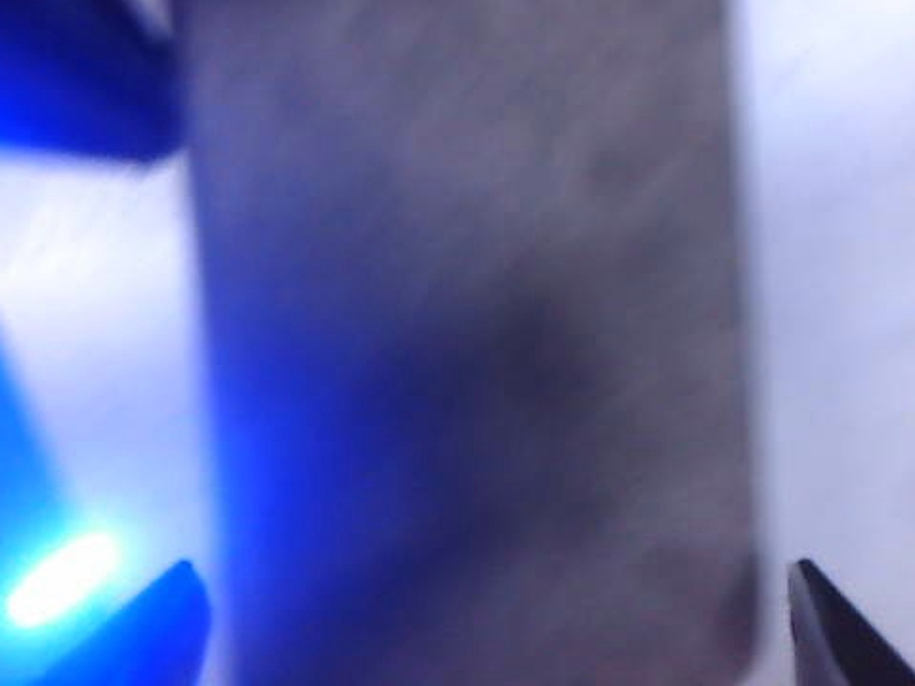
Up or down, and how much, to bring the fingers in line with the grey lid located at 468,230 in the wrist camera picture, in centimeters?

Shift 1 centimetre up to line up.

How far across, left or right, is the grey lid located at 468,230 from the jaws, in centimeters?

Roughly 1 centimetre to the left.

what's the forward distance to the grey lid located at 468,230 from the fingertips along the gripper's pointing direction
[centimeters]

Approx. 5 centimetres.

